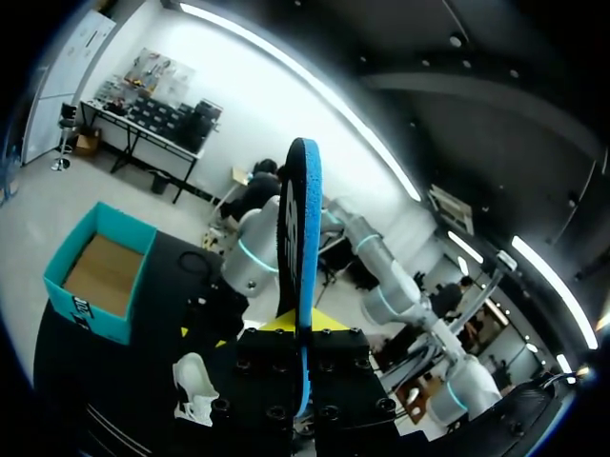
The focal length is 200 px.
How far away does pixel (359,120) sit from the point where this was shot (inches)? 104.2 inches or so.
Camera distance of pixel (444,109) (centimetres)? It's 193.9 centimetres away.
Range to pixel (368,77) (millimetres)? It's roughly 2045 millimetres from the lens.
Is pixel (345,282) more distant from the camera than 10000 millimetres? No
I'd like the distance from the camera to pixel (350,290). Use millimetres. Looks like 3900 millimetres.
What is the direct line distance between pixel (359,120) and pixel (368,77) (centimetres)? That's roughly 73.0 centimetres.
